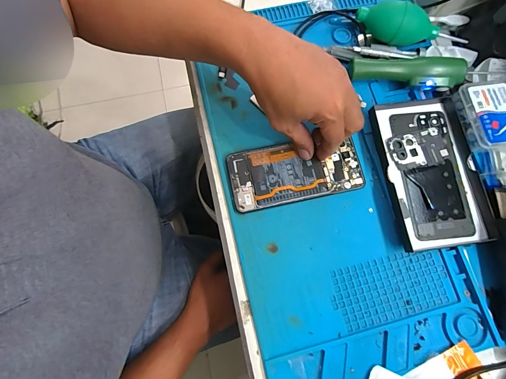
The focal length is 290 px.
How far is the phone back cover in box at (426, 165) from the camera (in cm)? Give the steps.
Edges: (412, 101), (453, 247)
Actual size parallel to the image plane ≈ 18.4 cm
Apparent size = √((453 − 412)² + (247 − 101)²) = 152 px
Depth = focal length × actual size / apparent size = 290 × 18.4 / 152 = 35.1 cm
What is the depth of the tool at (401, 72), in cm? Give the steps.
Edges: (348, 68), (467, 73)
Actual size parallel to the image plane ≈ 15.2 cm
Apparent size = √((467 − 348)² + (73 − 68)²) = 119 px
Depth = focal length × actual size / apparent size = 290 × 15.2 / 119 = 37.0 cm
